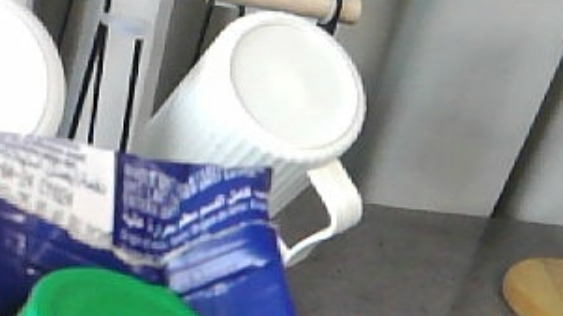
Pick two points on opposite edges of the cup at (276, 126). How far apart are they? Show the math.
Actual span ≈ 8.3 cm
Opposite edges: (195, 66), (350, 181)
Span in pixels = √((350 − 195)² + (181 − 66)²) = 193 px
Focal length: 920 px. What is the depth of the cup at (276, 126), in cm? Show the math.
Distance = focal length × actual span / span in pixels = 920 × 8.3 / 193 = 39.6 cm
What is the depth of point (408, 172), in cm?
69.9
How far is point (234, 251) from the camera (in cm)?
14.0
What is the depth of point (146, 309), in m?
0.122
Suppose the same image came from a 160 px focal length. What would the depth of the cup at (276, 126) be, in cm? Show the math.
Distance = focal length × actual span / span in pixels = 160 × 8.3 / 193 = 6.9 cm
